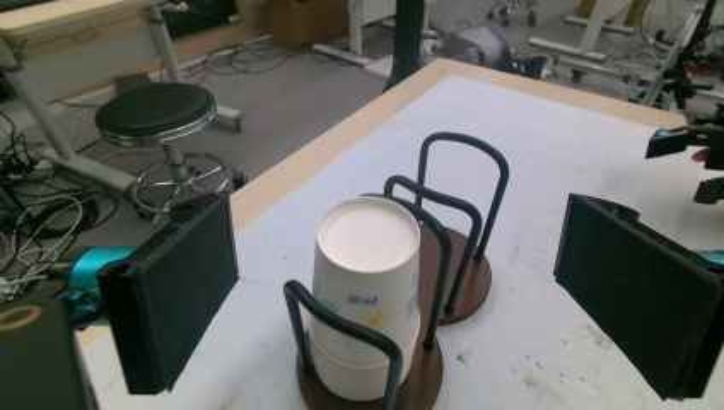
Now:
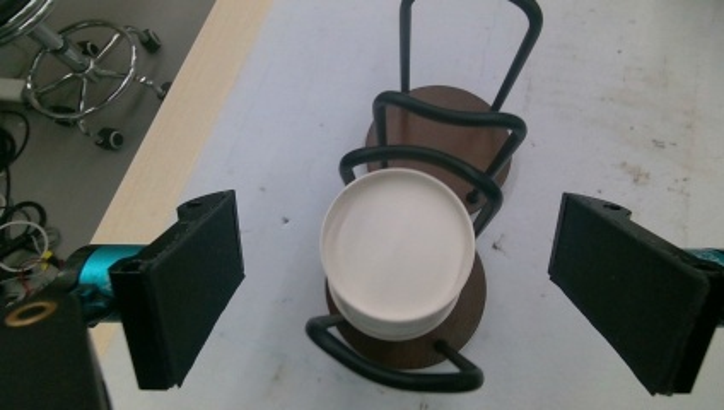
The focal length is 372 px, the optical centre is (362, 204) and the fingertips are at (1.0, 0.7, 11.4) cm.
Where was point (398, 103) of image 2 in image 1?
[404, 184]
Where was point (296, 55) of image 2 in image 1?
[347, 184]
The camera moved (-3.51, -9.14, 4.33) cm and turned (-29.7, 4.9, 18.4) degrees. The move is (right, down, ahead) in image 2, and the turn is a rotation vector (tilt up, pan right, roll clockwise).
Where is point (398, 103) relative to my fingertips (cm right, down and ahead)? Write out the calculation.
Same point in image 1: (404, 184)
Lens distortion: small
With the camera's turn undone = (404, 184) rotated by (29.7, -4.9, -18.4) degrees = (331, -41)
Disparity in y = -41 - 103 = -144 px
Pixels from centre = -41 - 204 = -245 px
Depth = (focal length · move down - pixels from centre · move ahead) / disparity = (372 · (-9.14) - (-245) · 4.33) / (-144) = (-3400.08 - (-1060.85)) / (-144) = -2339.23 / (-144) = 16.2 cm
Right of the camera = (x - centre x) · depth / focal length = (398 - 362) · 16.2 / 372 = 1.6 cm
Down from the camera = (y - centre y) · depth / focal length = (103 - 204) · 16.2 / 372 = -4.4 cm
Offset = (right, down, depth) - fingertips = (1.6, -4.4, 16.2) - (1.0, 0.7, 11.4) = (0.6, -5.1, 4.8) cm
Between the fingers? no
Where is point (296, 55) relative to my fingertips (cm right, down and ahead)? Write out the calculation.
Same point in image 1: (347, 184)
Lens distortion: small
With the camera's turn undone = (347, 184) rotated by (29.7, -4.9, -18.4) degrees = (267, -19)
Disparity in y = -19 - 55 = -74 px
Pixels from centre = -19 - 204 = -223 px
Depth = (focal length · move down - pixels from centre · move ahead) / disparity = (372 · (-9.14) - (-223) · 4.33) / (-74) = (-3400.08 - (-965.59)) / (-74) = -2434.49 / (-74) = 32.9 cm
Right of the camera = (x - centre x) · depth / focal length = (296 - 362) · 32.9 / 372 = -5.8 cm
Down from the camera = (y - centre y) · depth / focal length = (55 - 204) · 32.9 / 372 = -13.2 cm
Offset = (right, down, depth) - fingertips = (-5.8, -13.2, 32.9) - (1.0, 0.7, 11.4) = (-6.8, -13.9, 21.5) cm
Between the fingers? no
